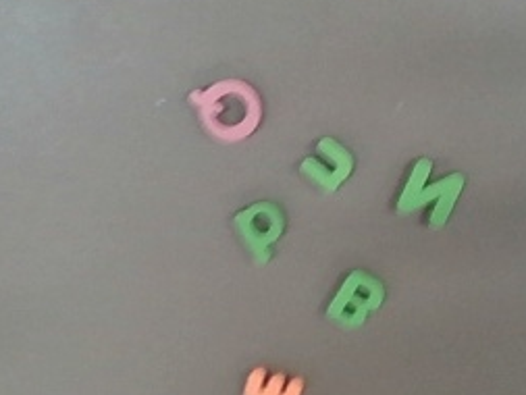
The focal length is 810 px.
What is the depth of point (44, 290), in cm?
46.5
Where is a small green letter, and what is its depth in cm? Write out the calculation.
Position in the image: (429, 194)
Opposite edges: (406, 183), (453, 204)
Apparent size = √((453 − 406)² + (204 − 183)²) = 51 px
Actual size ≈ 3.0 cm
Distance = focal length × actual size ÷ apparent size = 810 × 3.0 ÷ 51 = 47.6 cm
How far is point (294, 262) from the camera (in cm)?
46.8
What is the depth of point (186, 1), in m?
0.43
